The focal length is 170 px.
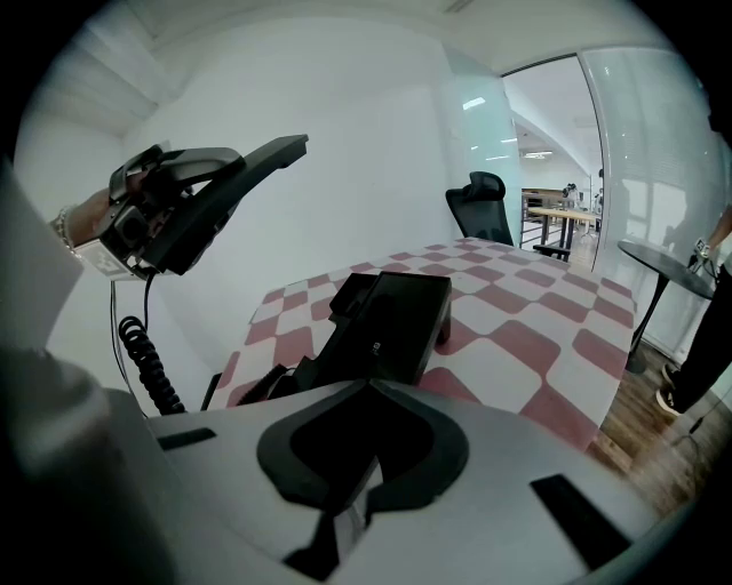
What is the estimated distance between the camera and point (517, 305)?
9.06 inches

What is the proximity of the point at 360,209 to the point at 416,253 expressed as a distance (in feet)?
2.04

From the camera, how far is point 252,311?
1004mm

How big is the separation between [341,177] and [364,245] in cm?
43.8

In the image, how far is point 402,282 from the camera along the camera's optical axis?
0.513 ft

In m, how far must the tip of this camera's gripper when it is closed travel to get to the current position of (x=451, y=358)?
0.13

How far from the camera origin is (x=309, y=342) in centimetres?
25.8

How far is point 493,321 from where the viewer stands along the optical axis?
0.707 feet

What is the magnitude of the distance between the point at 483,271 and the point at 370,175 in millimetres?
924

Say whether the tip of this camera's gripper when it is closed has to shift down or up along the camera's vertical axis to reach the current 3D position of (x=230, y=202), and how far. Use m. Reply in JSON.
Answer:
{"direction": "up", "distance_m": 0.124}

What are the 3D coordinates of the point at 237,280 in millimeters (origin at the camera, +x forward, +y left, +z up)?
(902, 794, 69)

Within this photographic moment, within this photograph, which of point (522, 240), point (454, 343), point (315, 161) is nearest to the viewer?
point (454, 343)

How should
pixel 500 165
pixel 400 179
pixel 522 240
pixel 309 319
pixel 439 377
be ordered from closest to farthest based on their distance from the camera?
pixel 439 377 → pixel 309 319 → pixel 400 179 → pixel 500 165 → pixel 522 240

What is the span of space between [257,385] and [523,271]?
537 mm

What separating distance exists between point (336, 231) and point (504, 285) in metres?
0.93

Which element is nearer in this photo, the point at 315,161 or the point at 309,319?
the point at 309,319

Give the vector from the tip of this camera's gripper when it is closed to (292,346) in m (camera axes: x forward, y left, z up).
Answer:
(0.148, 0.113, -0.034)

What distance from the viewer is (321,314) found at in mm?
326

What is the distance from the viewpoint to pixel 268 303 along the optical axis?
0.43 m

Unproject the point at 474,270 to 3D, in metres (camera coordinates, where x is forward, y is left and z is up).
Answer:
(0.372, -0.251, 0.052)

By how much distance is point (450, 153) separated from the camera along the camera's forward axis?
103.8 cm

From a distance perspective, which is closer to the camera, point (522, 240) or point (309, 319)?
point (309, 319)

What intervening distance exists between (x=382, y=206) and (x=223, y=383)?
1139 millimetres

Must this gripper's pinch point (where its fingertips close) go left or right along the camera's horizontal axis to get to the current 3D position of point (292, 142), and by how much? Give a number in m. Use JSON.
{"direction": "left", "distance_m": 0.072}

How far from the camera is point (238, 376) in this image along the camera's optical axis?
20.7 cm

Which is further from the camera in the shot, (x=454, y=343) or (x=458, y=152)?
(x=458, y=152)

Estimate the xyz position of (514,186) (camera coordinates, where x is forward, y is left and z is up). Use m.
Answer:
(1.362, -1.576, 1.139)
